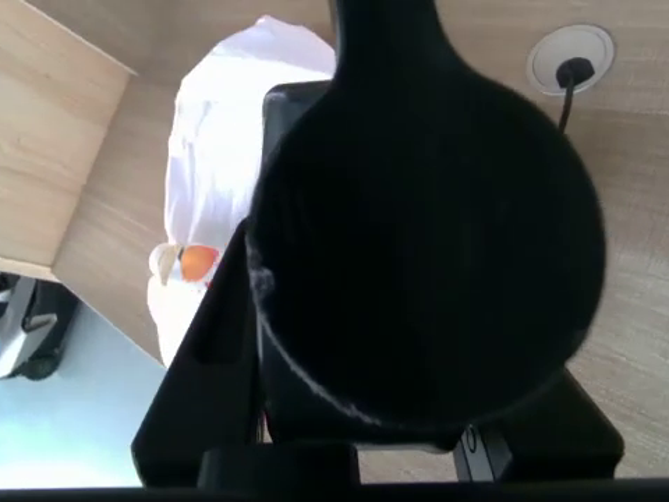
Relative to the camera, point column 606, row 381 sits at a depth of 0.297 m.
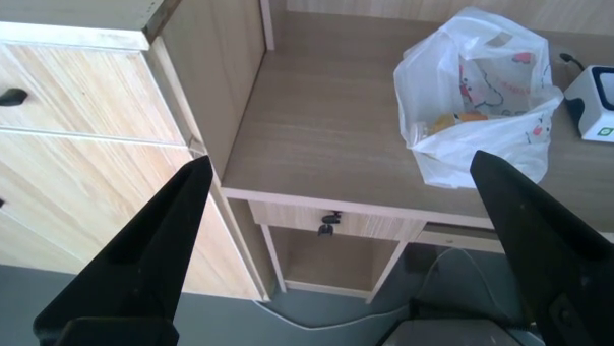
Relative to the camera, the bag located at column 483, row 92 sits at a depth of 0.595 m.
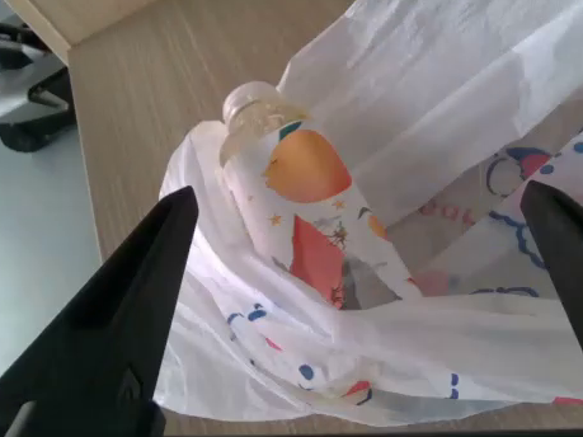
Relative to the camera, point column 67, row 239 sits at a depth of 1.356 m.
